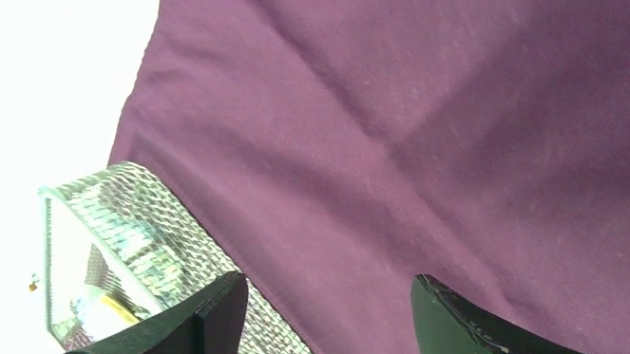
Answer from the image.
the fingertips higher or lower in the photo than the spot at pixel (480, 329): Higher
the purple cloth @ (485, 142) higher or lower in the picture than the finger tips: Higher
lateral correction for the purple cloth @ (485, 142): Right
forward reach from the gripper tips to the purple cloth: 4.3 cm
